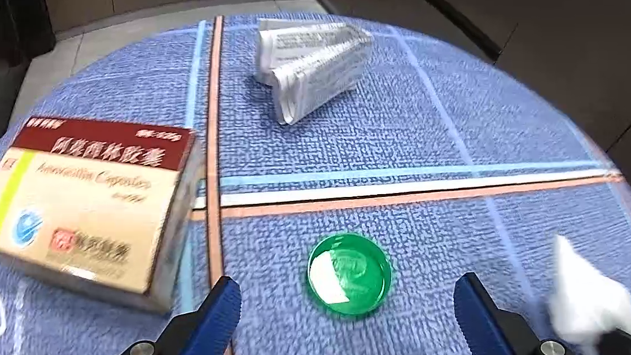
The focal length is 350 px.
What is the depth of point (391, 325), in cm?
14.6
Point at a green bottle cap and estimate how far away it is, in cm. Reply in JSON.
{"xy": [349, 274], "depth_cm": 15.4}
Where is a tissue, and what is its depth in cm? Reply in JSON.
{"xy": [588, 304], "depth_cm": 11.3}
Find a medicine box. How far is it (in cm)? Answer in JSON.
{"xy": [88, 205], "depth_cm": 10.8}
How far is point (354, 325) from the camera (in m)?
0.142
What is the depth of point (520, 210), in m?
0.203
